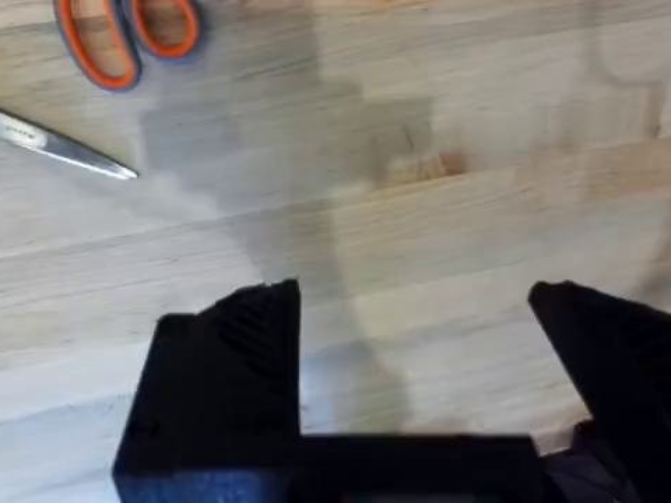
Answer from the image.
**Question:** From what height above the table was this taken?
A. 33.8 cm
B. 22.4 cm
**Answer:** A

